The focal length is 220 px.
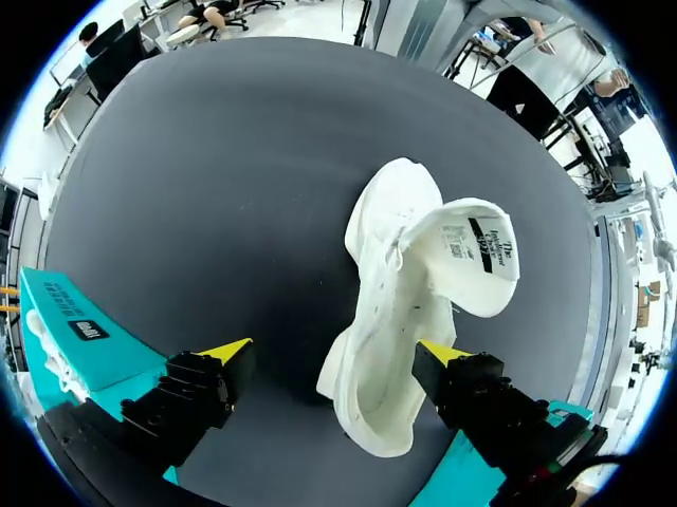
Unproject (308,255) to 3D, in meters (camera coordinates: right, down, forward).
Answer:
(-0.030, -0.004, 0.242)

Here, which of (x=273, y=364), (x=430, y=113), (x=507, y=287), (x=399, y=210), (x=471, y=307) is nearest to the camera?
(x=507, y=287)

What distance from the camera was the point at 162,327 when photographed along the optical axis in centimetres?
21.0

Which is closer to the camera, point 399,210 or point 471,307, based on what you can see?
point 471,307

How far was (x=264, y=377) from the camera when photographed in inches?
8.53

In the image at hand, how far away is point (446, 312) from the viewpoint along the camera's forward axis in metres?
0.147

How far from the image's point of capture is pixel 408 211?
0.190 metres

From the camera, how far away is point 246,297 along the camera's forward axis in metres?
0.228

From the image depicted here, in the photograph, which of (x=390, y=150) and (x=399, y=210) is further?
(x=390, y=150)

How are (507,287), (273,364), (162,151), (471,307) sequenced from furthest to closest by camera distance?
(162,151) > (273,364) > (471,307) > (507,287)

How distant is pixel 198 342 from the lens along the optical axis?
0.701ft

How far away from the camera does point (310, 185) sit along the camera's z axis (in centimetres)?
25.4

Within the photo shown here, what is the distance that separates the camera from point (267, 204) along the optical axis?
0.245 m

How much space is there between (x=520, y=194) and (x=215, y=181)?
19.83 inches

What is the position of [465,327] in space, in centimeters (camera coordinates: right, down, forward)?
(17.0, 9.1, 24.8)

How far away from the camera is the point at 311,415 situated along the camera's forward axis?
8.47 inches

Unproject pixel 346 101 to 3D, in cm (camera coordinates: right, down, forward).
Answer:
(1.5, -24.1, 28.1)

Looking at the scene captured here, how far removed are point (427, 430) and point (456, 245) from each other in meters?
0.268

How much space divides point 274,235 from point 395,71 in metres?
0.395

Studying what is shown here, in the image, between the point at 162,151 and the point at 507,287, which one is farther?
the point at 162,151

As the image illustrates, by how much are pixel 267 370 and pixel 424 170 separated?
0.919 ft

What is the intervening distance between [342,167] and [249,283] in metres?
0.177

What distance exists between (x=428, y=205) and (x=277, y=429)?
30.6 centimetres
